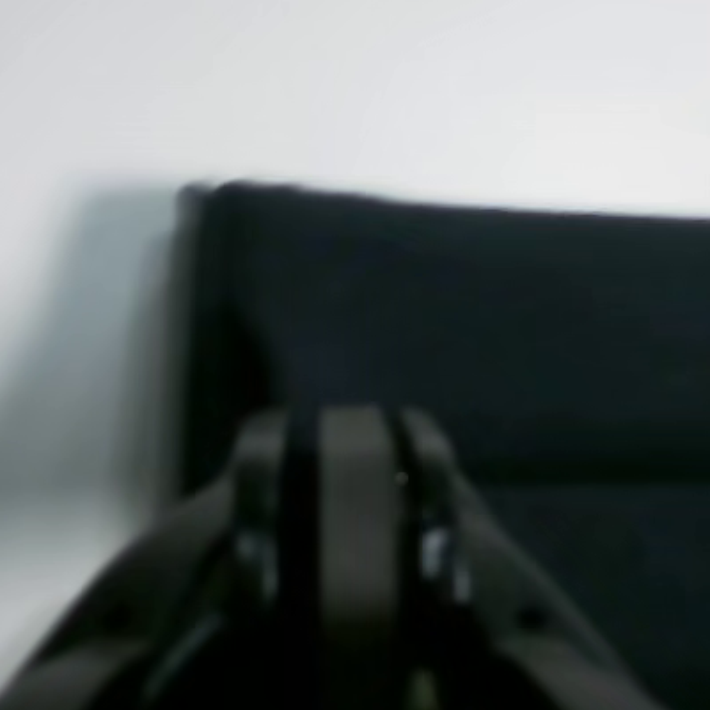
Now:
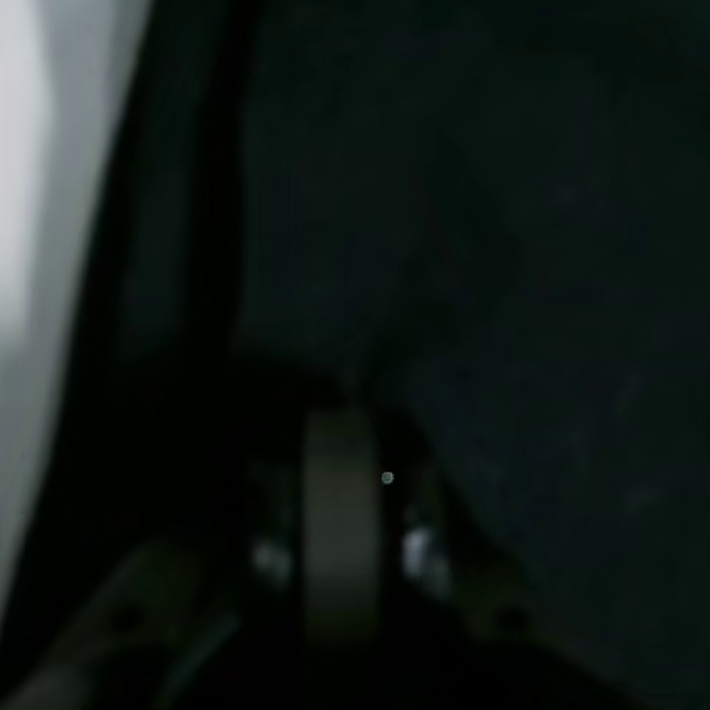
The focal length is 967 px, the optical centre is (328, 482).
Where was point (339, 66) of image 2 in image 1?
[315, 253]
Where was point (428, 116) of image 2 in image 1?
[365, 271]
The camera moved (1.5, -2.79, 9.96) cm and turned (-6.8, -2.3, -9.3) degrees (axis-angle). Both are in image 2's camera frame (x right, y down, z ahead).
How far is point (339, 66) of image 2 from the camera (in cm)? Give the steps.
In image 1: (315, 253)
Lens distortion: small
Without the rotation = (315, 253) rotated by (6.8, 2.3, 9.3) degrees = (402, 132)
Shift in y = 132 − 66 = 66 px
Pixels from centre = 132 − 482 = -350 px
Depth = (focal length × move down − pixels from centre × move ahead) / shift = (967 × (-2.79) − (-350) × 9.96) / 66 = (-2697.93 − (-3486)) / 66 = 788.07 / 66 = 11.9 cm
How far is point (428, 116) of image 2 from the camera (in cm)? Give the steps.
In image 1: (365, 271)
Lens distortion: small
Without the rotation = (365, 271) rotated by (6.8, 2.3, 9.3) degrees = (450, 159)
Shift in y = 159 − 116 = 43 px
Pixels from centre = 159 − 482 = -323 px
Depth = (focal length × move down − pixels from centre × move ahead) / shift = (967 × (-2.79) − (-323) × 9.96) / 43 = (-2697.93 − (-3217.08)) / 43 = 519.15 / 43 = 12.1 cm
